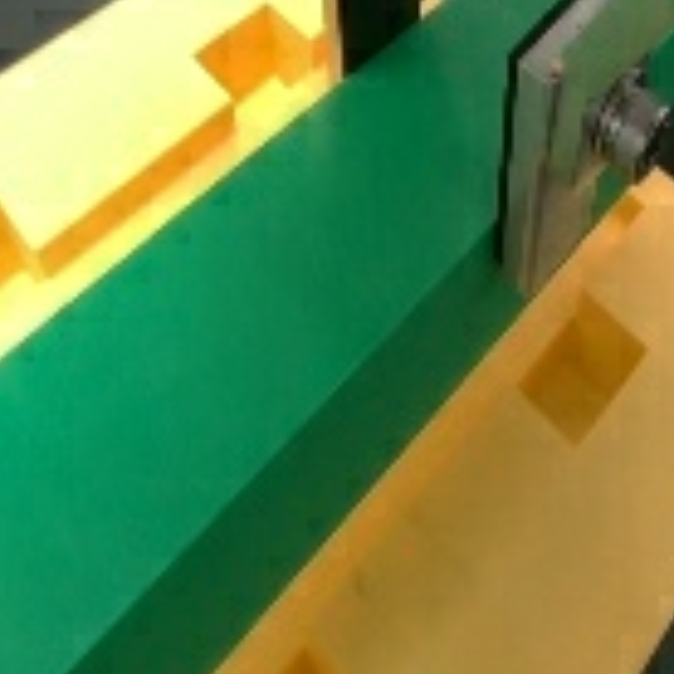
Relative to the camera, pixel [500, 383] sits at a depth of 8.0 inches.
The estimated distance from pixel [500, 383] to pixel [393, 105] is 3.3 inches.
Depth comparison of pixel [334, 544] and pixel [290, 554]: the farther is pixel [334, 544].
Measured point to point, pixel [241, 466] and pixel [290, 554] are 0.9 inches apart.
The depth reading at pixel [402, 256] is 4.7 inches.
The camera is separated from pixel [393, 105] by 5.4 inches.
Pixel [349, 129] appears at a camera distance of 5.3 inches.
